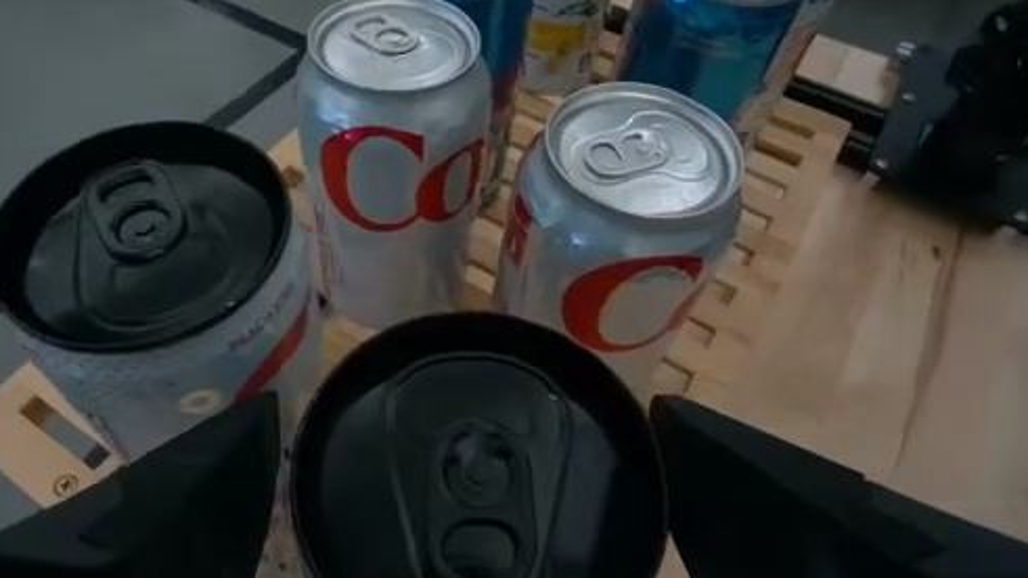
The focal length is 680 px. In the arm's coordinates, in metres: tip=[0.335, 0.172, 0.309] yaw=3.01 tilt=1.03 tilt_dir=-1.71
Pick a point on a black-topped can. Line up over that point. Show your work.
Black-topped can: at (474, 480)
Going straight down, the gripper lands at: (481, 433)
Offset right in the picture ≈ -0.003 m
Offset up in the picture ≈ -0.011 m
Picture right, in the arm's axes = (cos(yaw), sin(yaw)) = (cos(3.01), sin(3.01)) = (-0.991, 0.131)
Picture up, in the arm's axes = (-sin(yaw), cos(yaw)) = (-0.131, -0.991)
Move = offset right × picture right + offset up × picture up = -0.003 × (-0.991, 0.131) + (-0.011) × (-0.131, -0.991) = (0.004, 0.011) m
Target = tip + move = (0.335, 0.172) + (0.004, 0.011) = (0.339, 0.183) m
Length of the move = √(0.004² + 0.011²) = 0.012 m
Lined up to begin with (within 0.02 m)? 0.012 < 0.02, so yes
